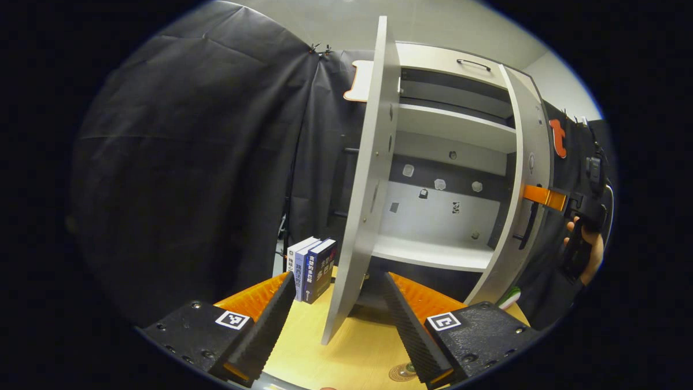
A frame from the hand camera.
1. Say how far the spot at (421, 67) is from the spot at (287, 63). Give it in centimeters.
roughly 52.6 centimeters
2. Which of the spot at (382, 317) or the spot at (326, 89) is the shorter distance from the camera?
the spot at (382, 317)
3. Tell me the distance from the camera to the spot at (358, 148). Give it in centimeters.
roughly 74.3 centimeters
4. Would you say the spot at (260, 123) sits under 26 centimeters away from the camera?
no
5. Could you figure out which of the spot at (287, 63) and the spot at (421, 67) is farther away?
the spot at (287, 63)
6. Check whether the distance from the camera to the spot at (292, 330) exceeds 21 centimeters.
yes
7. Find the distance between the spot at (382, 317) and the spot at (358, 148). Give it in centimeters.
roughly 73.6 centimeters
